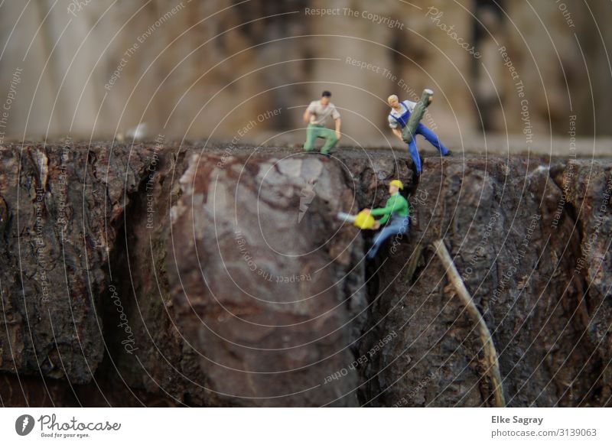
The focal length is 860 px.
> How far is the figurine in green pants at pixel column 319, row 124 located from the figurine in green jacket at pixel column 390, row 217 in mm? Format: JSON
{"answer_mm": 28}
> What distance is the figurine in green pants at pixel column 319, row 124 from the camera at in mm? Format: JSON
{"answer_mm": 205}
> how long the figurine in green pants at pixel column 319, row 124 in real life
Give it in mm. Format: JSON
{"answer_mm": 14}
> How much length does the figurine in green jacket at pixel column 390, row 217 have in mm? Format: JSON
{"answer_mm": 19}
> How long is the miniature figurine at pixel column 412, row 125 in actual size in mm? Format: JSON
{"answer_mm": 20}
